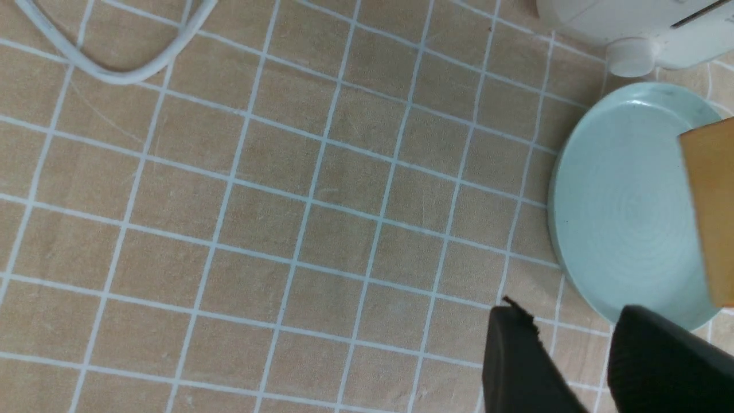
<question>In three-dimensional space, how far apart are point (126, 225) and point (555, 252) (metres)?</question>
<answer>0.280</answer>
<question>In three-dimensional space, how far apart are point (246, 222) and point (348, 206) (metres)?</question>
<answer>0.064</answer>
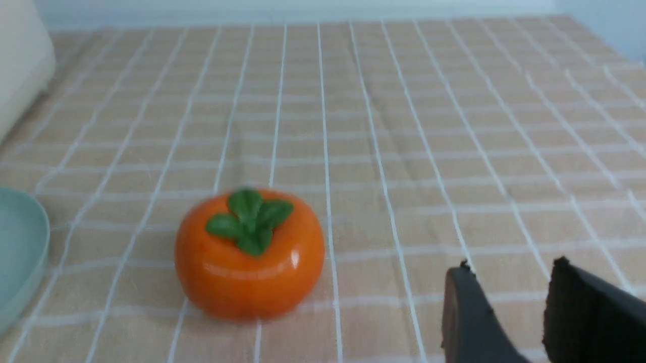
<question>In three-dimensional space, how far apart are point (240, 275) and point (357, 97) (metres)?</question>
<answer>0.318</answer>
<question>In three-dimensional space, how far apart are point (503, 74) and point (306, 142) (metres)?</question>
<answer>0.273</answer>
